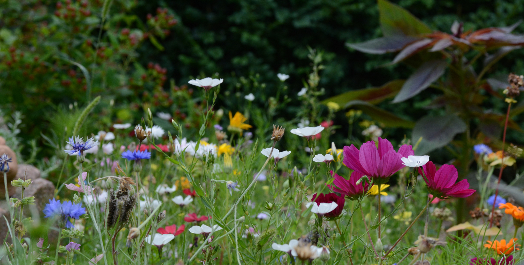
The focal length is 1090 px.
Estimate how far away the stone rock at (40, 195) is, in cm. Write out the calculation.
Edge pixels: (16, 189), (44, 207)
Actual span ~ 4.2 cm
Span in the image = sqrt((44 - 16)**2 + (207 - 189)**2) = 33 px
Distance from the camera = focal length * actual span / span in the image = 1090 * 4.2 / 33 = 138.7 cm
